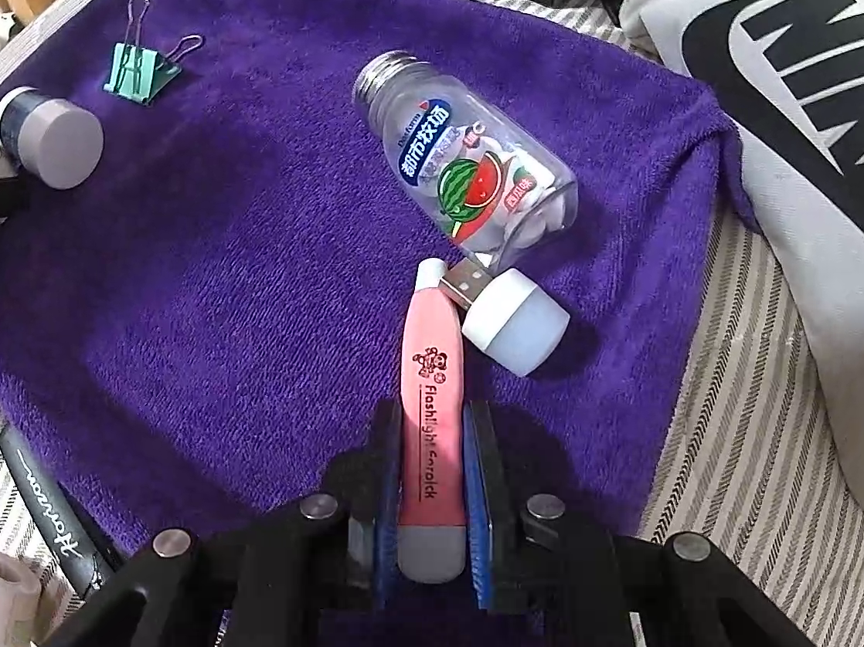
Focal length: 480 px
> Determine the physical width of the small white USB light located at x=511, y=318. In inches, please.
0.9
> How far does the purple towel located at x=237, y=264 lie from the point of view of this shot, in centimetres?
14.6
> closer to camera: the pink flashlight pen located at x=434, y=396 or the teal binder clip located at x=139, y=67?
pink flashlight pen
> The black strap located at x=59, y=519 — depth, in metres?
0.108
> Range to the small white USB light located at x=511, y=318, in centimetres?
11.6
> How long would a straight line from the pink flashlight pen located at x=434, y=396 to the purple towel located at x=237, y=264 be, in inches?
3.1
